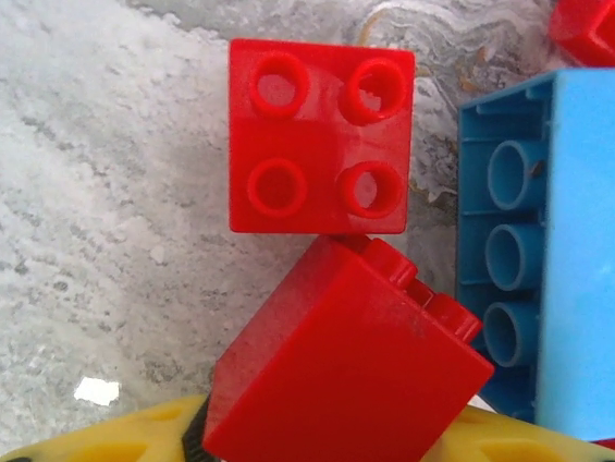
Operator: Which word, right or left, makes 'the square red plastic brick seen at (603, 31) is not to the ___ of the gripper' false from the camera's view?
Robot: Right.
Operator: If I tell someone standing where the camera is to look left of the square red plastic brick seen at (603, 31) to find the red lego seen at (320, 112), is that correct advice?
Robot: Yes.
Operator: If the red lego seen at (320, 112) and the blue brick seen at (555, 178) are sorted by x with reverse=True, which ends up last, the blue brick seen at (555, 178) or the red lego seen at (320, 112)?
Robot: The red lego.
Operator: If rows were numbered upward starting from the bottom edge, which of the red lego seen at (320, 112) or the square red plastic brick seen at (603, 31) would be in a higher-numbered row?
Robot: The square red plastic brick.
